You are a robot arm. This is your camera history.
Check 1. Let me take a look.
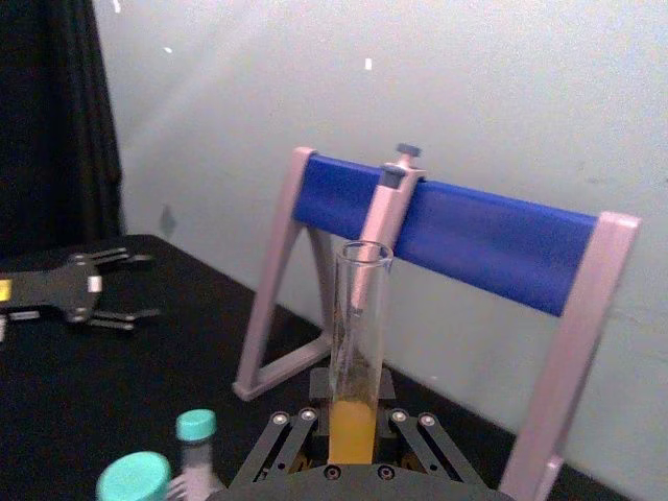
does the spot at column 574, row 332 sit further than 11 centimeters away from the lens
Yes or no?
yes

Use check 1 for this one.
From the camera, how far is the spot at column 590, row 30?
32.1 centimeters

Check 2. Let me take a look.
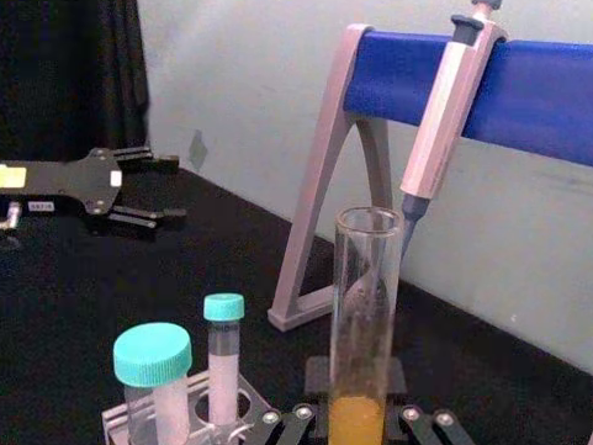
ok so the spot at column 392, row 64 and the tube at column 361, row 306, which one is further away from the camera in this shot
the spot at column 392, row 64

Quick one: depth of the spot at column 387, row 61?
37.7 centimeters

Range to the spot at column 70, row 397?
37.1 centimeters

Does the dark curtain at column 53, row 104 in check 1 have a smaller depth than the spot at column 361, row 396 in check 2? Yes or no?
no

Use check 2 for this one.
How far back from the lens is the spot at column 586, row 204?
38.7 centimeters

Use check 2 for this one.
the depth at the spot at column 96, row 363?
40.9 centimeters

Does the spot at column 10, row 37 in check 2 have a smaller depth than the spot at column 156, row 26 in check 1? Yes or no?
no

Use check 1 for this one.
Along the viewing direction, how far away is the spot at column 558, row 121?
35.0 centimeters

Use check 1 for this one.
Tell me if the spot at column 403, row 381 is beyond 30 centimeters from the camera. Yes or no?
yes

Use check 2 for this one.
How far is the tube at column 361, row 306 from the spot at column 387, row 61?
30.2 centimeters

